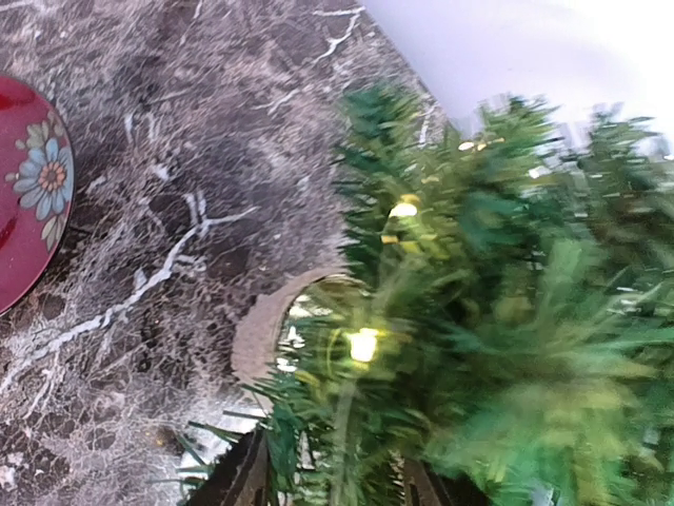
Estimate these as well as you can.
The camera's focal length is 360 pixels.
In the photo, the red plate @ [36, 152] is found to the left of the gripper.
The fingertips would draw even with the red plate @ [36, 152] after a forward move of 11.1 centimetres.
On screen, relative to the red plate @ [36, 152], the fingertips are lower.
